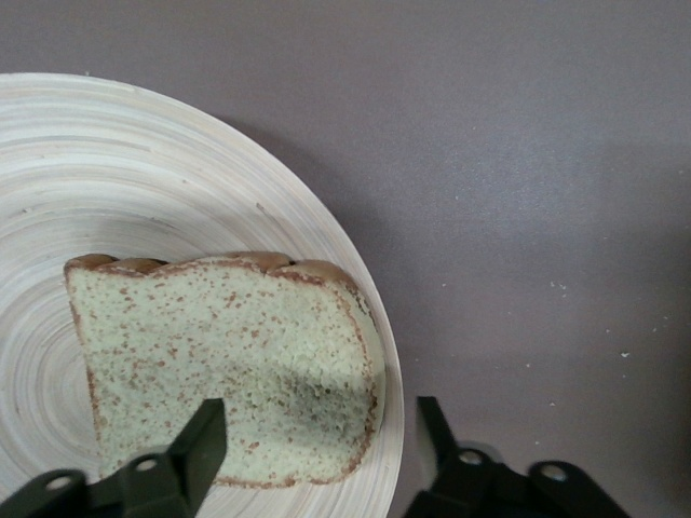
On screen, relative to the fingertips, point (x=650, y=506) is lower.
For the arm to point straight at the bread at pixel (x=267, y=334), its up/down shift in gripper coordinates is 0.026 m up.
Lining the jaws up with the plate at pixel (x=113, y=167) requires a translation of 0.094 m to the left and 0.098 m up.
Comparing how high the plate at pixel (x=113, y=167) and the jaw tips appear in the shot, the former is higher.
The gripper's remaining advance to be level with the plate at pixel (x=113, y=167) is 0.034 m.
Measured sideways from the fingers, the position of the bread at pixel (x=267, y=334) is 0.024 m to the left.
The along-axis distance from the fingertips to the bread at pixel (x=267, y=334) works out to 0.019 m.
